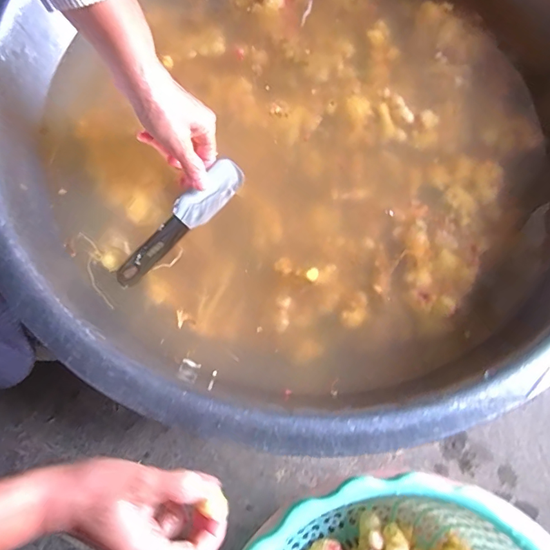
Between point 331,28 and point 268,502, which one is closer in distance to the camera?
point 268,502

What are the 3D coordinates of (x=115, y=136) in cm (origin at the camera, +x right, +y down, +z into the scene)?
(-18.7, -16.3, 53.1)

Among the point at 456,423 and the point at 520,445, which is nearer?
the point at 456,423

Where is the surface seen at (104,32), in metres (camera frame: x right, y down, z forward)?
(-0.131, -0.186, 0.347)

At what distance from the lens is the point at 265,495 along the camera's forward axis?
1.618ft

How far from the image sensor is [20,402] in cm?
51.7

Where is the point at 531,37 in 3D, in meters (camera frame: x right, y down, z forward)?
(0.306, -0.284, 0.532)

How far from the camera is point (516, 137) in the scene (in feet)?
1.622

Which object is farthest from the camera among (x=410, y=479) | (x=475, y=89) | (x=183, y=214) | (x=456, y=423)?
(x=475, y=89)

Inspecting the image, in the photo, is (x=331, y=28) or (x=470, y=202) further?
(x=331, y=28)

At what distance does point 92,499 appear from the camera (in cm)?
31.0

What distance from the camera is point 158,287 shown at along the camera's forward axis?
1.572 feet

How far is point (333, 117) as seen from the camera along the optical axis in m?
0.514

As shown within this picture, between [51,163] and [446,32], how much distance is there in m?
0.476

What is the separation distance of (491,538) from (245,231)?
0.374m

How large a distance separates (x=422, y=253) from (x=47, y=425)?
0.451 metres

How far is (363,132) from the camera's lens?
19.97 inches

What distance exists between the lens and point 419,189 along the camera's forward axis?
1.613 ft

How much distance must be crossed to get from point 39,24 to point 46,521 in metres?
0.462

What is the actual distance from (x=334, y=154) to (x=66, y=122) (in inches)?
11.97

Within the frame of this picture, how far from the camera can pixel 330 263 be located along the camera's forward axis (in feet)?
1.582

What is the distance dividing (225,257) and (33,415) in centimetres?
28.2

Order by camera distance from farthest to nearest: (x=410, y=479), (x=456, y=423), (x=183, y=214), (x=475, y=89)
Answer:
1. (x=475, y=89)
2. (x=183, y=214)
3. (x=410, y=479)
4. (x=456, y=423)
